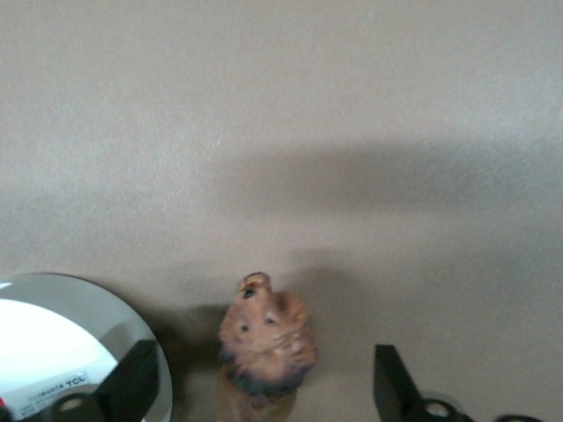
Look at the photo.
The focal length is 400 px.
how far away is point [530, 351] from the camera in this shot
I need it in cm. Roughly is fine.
19
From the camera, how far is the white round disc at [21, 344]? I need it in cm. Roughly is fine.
16
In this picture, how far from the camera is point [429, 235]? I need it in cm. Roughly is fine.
19
